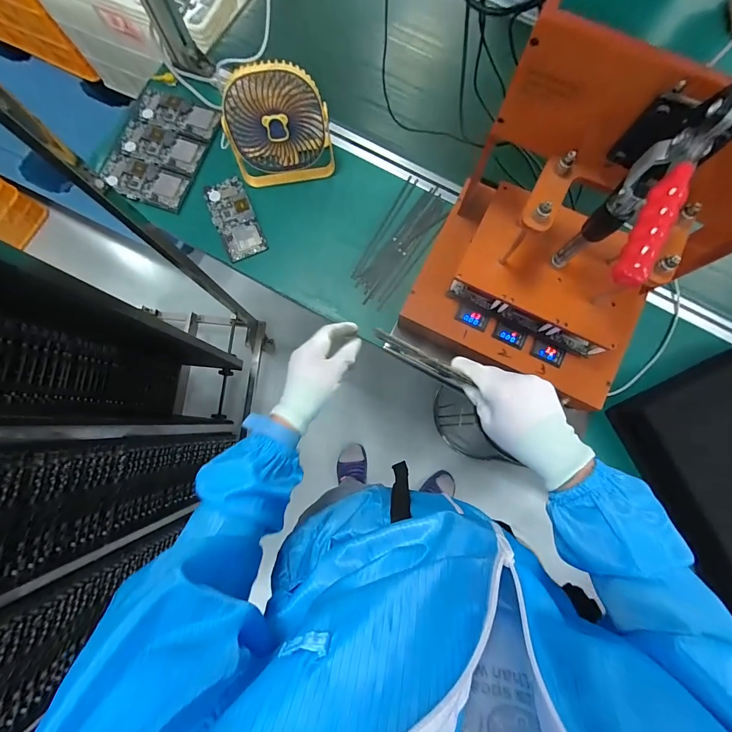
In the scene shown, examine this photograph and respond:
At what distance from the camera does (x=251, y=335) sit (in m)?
1.239

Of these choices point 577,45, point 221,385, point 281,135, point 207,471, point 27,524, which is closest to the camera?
point 577,45

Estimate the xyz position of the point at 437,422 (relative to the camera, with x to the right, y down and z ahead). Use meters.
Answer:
(0.265, 0.208, 1.314)

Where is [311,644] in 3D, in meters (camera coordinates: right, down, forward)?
(-0.034, 0.172, 0.220)

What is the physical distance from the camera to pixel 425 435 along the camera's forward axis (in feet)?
4.332

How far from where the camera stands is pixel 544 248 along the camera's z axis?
18.56 inches

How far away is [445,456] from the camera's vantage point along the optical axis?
1.302 metres

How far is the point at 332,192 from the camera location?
0.665 metres

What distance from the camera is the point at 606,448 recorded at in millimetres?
593

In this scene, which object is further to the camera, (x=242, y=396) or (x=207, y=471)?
(x=242, y=396)

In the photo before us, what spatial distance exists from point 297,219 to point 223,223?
0.431 ft

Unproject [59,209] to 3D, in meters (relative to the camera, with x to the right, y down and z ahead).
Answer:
(-1.258, -0.645, 1.463)

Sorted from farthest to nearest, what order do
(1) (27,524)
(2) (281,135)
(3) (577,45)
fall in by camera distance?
(2) (281,135) → (1) (27,524) → (3) (577,45)

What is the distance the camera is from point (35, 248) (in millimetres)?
1441

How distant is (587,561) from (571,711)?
0.144 metres

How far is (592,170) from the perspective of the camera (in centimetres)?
37.1

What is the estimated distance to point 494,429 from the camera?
0.371 m

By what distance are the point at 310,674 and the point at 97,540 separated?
0.552 m

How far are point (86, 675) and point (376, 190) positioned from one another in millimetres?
712

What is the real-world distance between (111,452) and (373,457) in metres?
0.879

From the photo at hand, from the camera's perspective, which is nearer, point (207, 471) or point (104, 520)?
point (207, 471)

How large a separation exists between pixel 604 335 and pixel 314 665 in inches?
18.96
